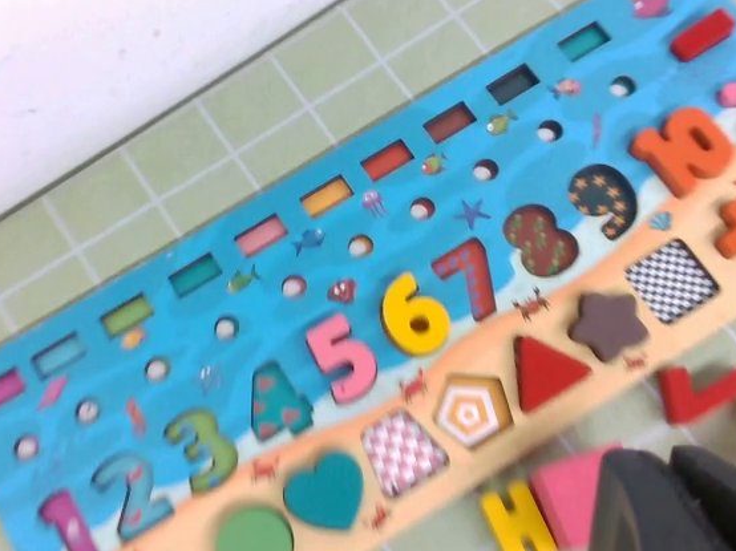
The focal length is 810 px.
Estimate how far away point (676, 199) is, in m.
0.406
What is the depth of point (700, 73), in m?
0.429
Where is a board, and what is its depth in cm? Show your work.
Position in the image: (195, 343)
Opposite edges: (309, 163), (491, 472)
Size in pixels = sqrt((491 - 309)**2 + (472 - 163)**2) = 359 px
Actual size ~ 18.2 cm
Distance from the camera = focal length * actual size / size in pixels = 810 * 18.2 / 359 = 41.1 cm
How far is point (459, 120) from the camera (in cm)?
42.9
